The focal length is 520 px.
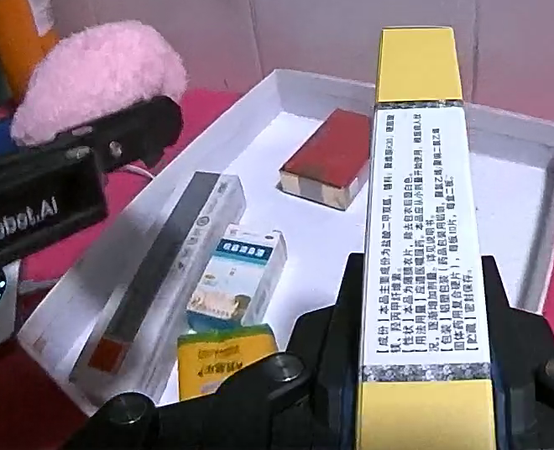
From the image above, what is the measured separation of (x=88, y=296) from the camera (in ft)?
1.05

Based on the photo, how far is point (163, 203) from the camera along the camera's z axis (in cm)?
36.5

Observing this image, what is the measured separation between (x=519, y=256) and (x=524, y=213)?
3.9 centimetres

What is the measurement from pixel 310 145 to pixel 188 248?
124 mm

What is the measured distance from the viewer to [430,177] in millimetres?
99

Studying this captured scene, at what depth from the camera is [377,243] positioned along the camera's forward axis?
0.307 ft

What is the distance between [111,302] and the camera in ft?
0.97

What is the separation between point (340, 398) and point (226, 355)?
7.38 inches

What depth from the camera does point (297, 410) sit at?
82 mm

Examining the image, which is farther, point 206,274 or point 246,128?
point 246,128

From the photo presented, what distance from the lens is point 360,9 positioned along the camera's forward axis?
15.12 inches

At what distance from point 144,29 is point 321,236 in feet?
0.65

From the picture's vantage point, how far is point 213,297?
290mm

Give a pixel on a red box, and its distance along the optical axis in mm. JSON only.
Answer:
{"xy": [326, 158], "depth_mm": 363}

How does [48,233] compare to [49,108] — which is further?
[49,108]

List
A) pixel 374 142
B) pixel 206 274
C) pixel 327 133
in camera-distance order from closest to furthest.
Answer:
pixel 374 142
pixel 206 274
pixel 327 133

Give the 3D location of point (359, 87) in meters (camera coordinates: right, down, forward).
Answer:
(0.064, -0.108, 0.395)

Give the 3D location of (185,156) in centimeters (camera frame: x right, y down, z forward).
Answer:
(-6.8, -4.7, 37.1)
